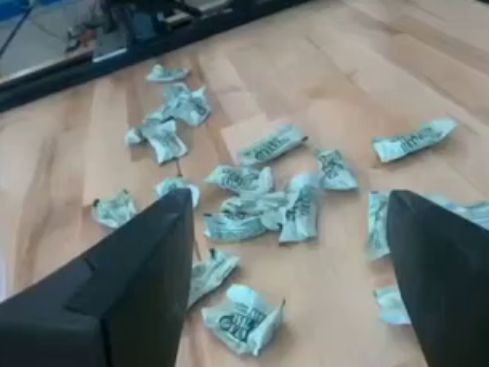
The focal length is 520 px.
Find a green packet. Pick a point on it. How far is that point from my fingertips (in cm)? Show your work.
Where the fingertips would meet: at (293, 213), depth ≈ 11.0 cm
Green packet: at (246, 319), depth ≈ 23.7 cm
Forward = object depth - fingertip depth = 23.7 - 11.0 = 12.7 cm
Right of the fingertips ≈ -1.0 cm
Down from the fingertips ≈ 7.1 cm
Total distance = sqrt(forward^2 + right^2 + down^2) = sqrt(12.7^2 + (-1.0)^2 + 7.1^2) = 14.6 cm
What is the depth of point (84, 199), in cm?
35.1
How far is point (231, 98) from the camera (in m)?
0.41
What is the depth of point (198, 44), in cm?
51.8
